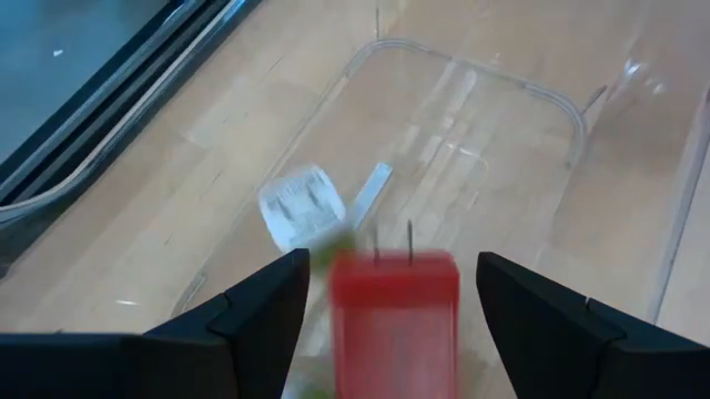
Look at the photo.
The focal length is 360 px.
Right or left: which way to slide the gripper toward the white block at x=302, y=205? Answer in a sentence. In this image, the white block at x=302, y=205 sits on the gripper's left.
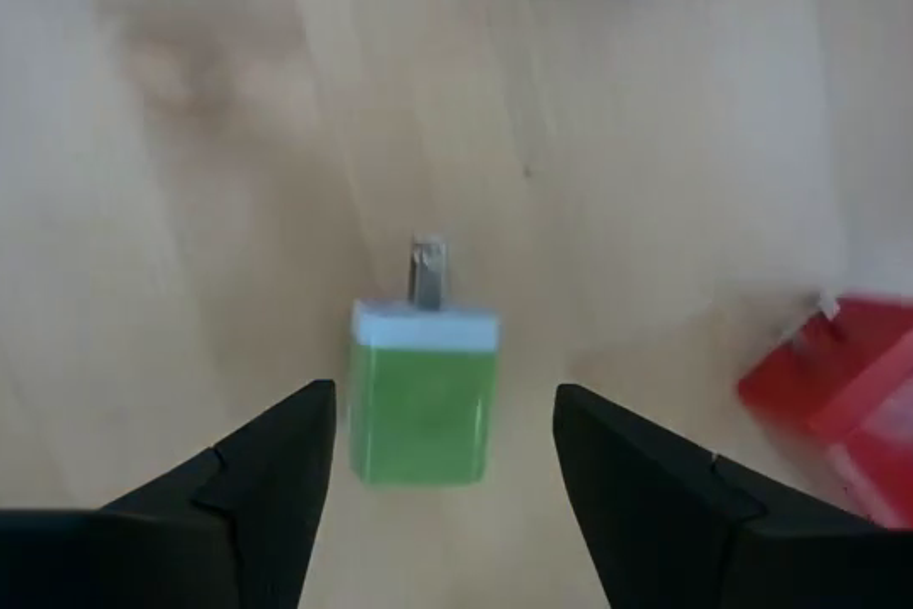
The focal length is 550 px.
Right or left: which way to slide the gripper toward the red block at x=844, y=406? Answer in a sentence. In this image, the red block at x=844, y=406 sits on the gripper's right.
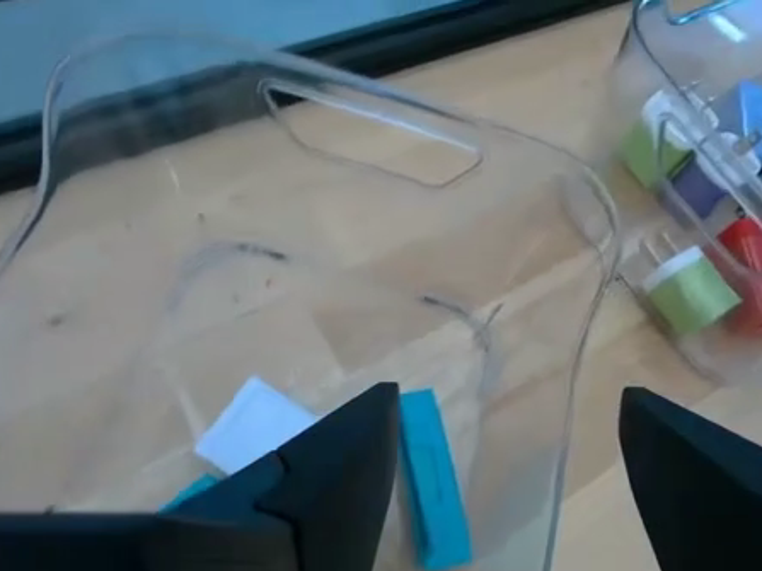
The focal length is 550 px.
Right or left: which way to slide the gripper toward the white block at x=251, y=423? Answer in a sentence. In this image, the white block at x=251, y=423 sits on the gripper's left.
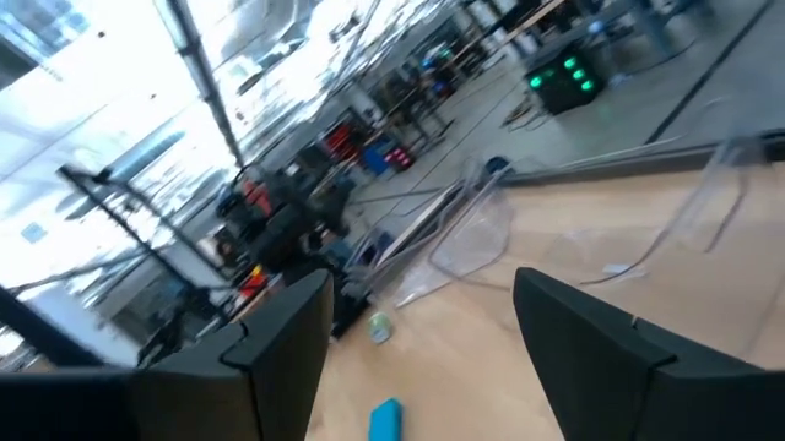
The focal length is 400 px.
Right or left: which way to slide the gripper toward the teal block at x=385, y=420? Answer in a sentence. In this image, the teal block at x=385, y=420 sits on the gripper's left.
